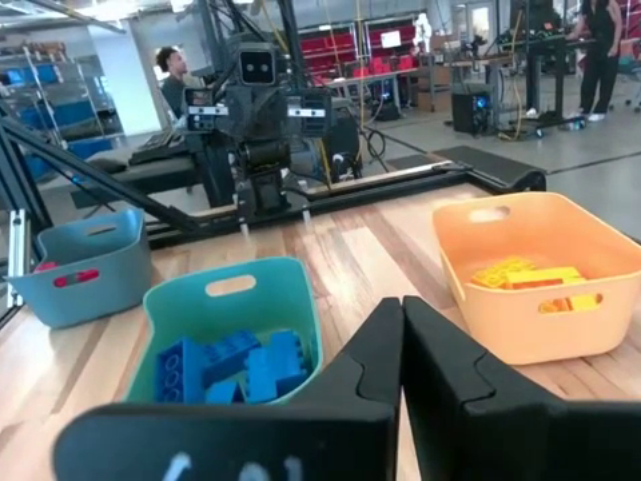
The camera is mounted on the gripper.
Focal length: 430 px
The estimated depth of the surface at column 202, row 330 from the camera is forty-three centimetres.
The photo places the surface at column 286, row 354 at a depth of thirty-five centimetres.
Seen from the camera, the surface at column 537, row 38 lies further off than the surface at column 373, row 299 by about three hundred seventy-seven centimetres.
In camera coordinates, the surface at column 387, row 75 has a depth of four hundred sixty-six centimetres.
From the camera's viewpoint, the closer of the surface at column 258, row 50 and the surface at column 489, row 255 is the surface at column 489, row 255.
